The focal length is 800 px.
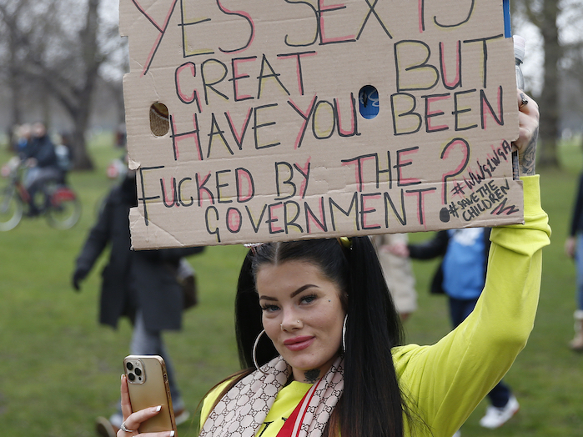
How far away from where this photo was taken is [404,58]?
1.75 meters

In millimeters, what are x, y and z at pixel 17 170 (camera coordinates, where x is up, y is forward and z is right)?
(953, 16101, -5434)

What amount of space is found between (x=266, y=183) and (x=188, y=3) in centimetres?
43

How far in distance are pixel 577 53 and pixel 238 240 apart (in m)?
39.4

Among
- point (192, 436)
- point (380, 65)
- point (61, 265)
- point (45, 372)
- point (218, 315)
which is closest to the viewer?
point (380, 65)

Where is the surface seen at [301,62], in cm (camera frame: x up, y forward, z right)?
(34, 178, 2)

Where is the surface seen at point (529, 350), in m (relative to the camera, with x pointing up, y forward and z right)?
(-1.27, 7.65, 2.28)

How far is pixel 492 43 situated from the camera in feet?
5.60

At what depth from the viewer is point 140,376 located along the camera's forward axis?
6.25 feet

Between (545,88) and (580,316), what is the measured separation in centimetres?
2184

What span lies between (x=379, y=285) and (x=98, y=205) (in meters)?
16.9

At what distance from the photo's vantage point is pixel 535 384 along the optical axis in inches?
259

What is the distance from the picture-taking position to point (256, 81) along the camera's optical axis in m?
1.80

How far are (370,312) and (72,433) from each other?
13.5 feet

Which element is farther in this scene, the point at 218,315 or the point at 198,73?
the point at 218,315

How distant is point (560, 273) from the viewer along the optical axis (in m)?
11.7

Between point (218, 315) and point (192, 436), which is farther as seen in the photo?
point (218, 315)

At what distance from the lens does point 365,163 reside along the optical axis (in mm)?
1757

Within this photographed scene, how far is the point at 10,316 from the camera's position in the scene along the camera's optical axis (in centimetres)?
889

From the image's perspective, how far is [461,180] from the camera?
1721 mm

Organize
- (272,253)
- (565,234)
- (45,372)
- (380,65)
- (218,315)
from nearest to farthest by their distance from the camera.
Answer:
1. (380,65)
2. (272,253)
3. (45,372)
4. (218,315)
5. (565,234)

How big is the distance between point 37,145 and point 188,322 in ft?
29.1

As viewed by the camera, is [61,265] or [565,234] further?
[565,234]
